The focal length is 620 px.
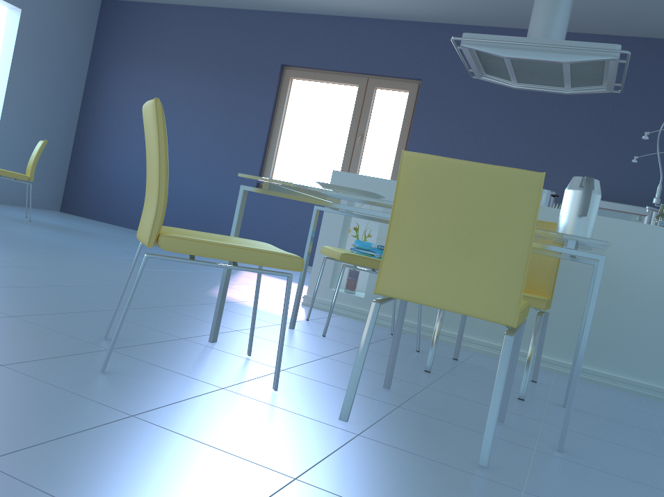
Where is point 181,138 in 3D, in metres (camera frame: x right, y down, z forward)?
(-1.61, -1.18, 6.60)

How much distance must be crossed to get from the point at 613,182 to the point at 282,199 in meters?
2.99

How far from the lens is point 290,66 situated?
621 cm

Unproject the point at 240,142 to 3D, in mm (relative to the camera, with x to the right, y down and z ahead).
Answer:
(-940, -1086, 6319)

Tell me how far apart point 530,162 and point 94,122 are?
4.81 metres

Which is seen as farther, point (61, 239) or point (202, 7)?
point (202, 7)

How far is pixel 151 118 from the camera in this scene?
1.56 m

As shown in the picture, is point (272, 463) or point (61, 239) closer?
point (272, 463)

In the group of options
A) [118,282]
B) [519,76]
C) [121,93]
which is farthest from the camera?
[121,93]

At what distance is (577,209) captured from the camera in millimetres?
2028

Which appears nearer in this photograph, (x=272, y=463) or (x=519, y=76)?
(x=272, y=463)

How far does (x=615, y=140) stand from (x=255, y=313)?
13.4 feet

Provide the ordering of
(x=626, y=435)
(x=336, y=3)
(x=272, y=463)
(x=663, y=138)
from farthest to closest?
(x=336, y=3), (x=663, y=138), (x=626, y=435), (x=272, y=463)

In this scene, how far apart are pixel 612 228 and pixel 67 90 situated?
20.0ft

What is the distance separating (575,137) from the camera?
511 cm

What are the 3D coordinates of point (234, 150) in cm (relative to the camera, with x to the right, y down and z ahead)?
(-100, -100, 634)

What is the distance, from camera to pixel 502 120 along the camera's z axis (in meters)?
5.34

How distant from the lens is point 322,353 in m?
2.34

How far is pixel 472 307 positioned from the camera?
1481 millimetres

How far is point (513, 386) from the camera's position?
2.46m

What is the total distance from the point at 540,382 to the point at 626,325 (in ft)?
1.93

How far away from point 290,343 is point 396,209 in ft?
3.32

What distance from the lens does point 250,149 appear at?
6.27 m
